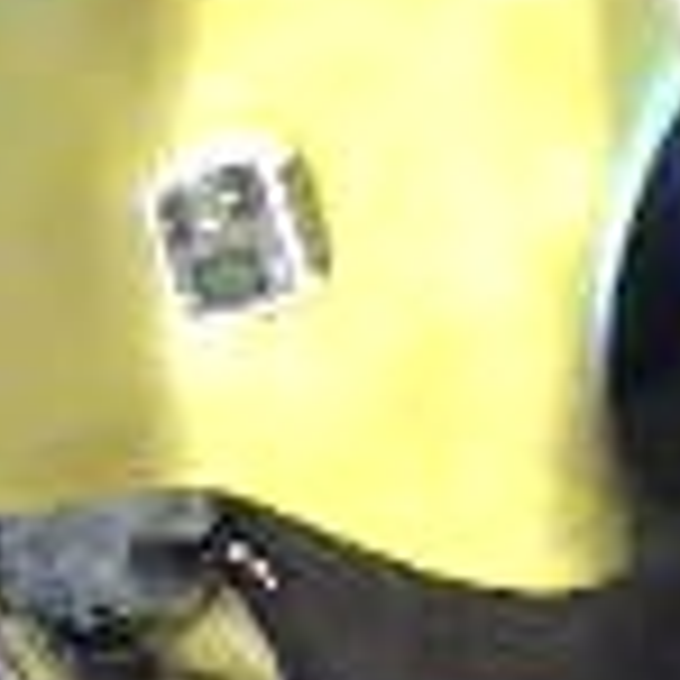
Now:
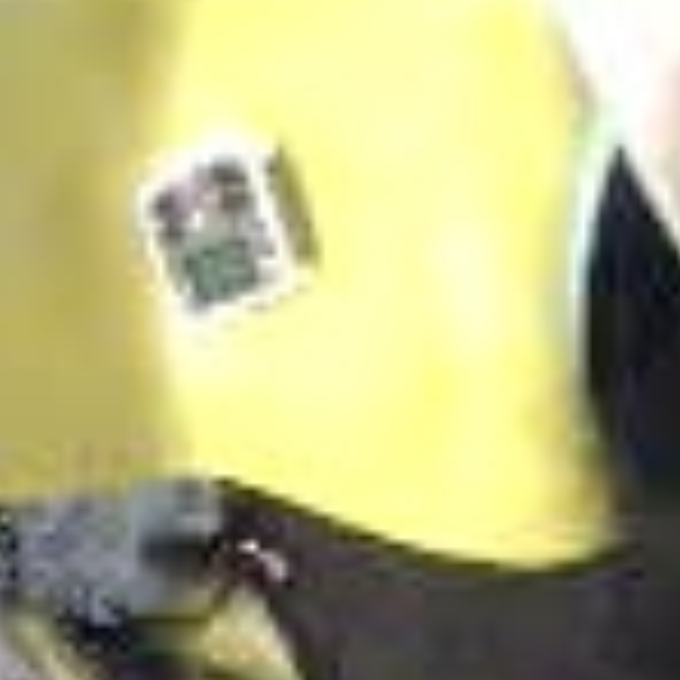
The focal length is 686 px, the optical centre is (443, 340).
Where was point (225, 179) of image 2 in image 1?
[237, 180]
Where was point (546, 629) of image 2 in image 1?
[538, 645]
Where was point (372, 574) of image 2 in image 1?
[363, 584]
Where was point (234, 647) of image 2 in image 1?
[216, 651]
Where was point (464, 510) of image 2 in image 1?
[468, 521]
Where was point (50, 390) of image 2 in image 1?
[44, 393]
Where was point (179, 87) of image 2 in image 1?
[189, 83]
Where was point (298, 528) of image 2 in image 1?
[289, 538]
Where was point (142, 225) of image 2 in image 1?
[148, 225]
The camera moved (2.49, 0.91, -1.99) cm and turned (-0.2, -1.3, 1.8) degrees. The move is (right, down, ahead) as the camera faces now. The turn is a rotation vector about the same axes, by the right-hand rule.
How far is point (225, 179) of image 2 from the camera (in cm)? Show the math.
Match in image 1: (237, 180)
Lens distortion: too large to triangulate
Depth ~ 58.6 cm
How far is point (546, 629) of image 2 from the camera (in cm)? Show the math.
Match in image 1: (538, 645)
Lens distortion: too large to triangulate
Depth ~ 111.6 cm
